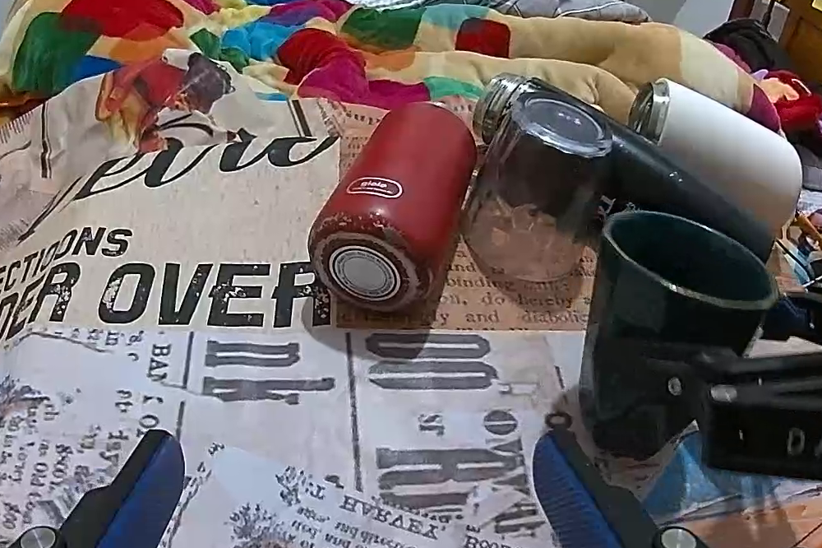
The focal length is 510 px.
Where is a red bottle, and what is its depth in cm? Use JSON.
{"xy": [382, 238], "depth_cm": 19.5}
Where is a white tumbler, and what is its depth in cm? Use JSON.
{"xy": [743, 160], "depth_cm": 25.5}
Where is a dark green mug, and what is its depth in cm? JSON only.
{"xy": [693, 267], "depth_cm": 16.4}
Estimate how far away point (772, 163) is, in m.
0.249
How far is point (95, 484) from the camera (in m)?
0.174
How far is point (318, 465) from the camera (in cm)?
18.7
